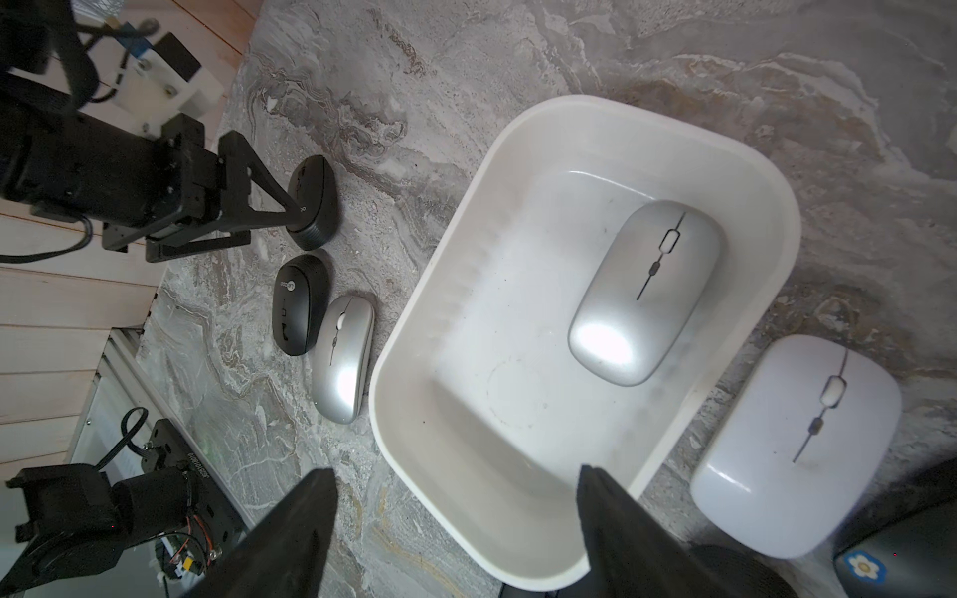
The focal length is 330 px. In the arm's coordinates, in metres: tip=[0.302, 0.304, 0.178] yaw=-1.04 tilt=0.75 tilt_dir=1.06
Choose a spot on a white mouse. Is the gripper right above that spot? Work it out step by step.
White mouse: pixel (792, 457)
Spot straight below the gripper: (557, 407)
Gap right in the picture ≈ 0.119 m
Gap up in the picture ≈ -0.013 m
Picture right, in the arm's axes = (cos(yaw), sin(yaw)) = (cos(-1.04), sin(-1.04)) = (0.506, -0.862)
Picture up, in the arm's axes = (-sin(yaw), cos(yaw)) = (0.862, 0.506)
Move = gap right × picture right + gap up × picture up = 0.119 × (0.506, -0.862) + (-0.013) × (0.862, 0.506) = (0.049, -0.109) m
Target = tip + move = (0.302, 0.304) + (0.049, -0.109) = (0.351, 0.195) m
Distance to move = √(0.049² + (-0.109)²) = 0.120 m
Lined up (within 0.02 m)? 0.120 ≥ 0.02, so no
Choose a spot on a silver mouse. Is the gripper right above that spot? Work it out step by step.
Silver mouse: pixel (653, 275)
Spot straight below the gripper: (557, 407)
Gap right in the picture ≈ 0.064 m
Gap up in the picture ≈ 0.080 m
Picture right, in the arm's axes = (cos(yaw), sin(yaw)) = (cos(-1.04), sin(-1.04)) = (0.506, -0.862)
Picture up, in the arm's axes = (-sin(yaw), cos(yaw)) = (0.862, 0.506)
Move = gap right × picture right + gap up × picture up = 0.064 × (0.506, -0.862) + 0.080 × (0.862, 0.506) = (0.101, -0.015) m
Target = tip + move = (0.302, 0.304) + (0.101, -0.015) = (0.403, 0.289) m
Distance to move = √(0.101² + (-0.015)²) = 0.102 m
Lined up (within 0.02 m)? 0.102 ≥ 0.02, so no
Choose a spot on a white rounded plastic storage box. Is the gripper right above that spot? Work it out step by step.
White rounded plastic storage box: pixel (493, 416)
Spot straight below the gripper: (557, 407)
Gap right in the picture ≈ -0.048 m
Gap up in the picture ≈ -0.009 m
Picture right, in the arm's axes = (cos(yaw), sin(yaw)) = (cos(-1.04), sin(-1.04)) = (0.506, -0.862)
Picture up, in the arm's axes = (-sin(yaw), cos(yaw)) = (0.862, 0.506)
Move = gap right × picture right + gap up × picture up = -0.048 × (0.506, -0.862) + (-0.009) × (0.862, 0.506) = (-0.032, 0.037) m
Target = tip + move = (0.302, 0.304) + (-0.032, 0.037) = (0.270, 0.341) m
Distance to move = √((-0.032)² + 0.037²) = 0.049 m
Lined up (within 0.02 m)? 0.049 ≥ 0.02, so no
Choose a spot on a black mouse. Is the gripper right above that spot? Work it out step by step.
Black mouse: pixel (300, 289)
Spot straight below the gripper: (557, 407)
Gap right in the picture ≈ -0.234 m
Gap up in the picture ≈ 0.091 m
Picture right, in the arm's axes = (cos(yaw), sin(yaw)) = (cos(-1.04), sin(-1.04)) = (0.506, -0.862)
Picture up, in the arm's axes = (-sin(yaw), cos(yaw)) = (0.862, 0.506)
Move = gap right × picture right + gap up × picture up = -0.234 × (0.506, -0.862) + 0.091 × (0.862, 0.506) = (-0.040, 0.248) m
Target = tip + move = (0.302, 0.304) + (-0.040, 0.248) = (0.262, 0.552) m
Distance to move = √((-0.040)² + 0.248²) = 0.251 m
Lined up (within 0.02 m)? 0.251 ≥ 0.02, so no
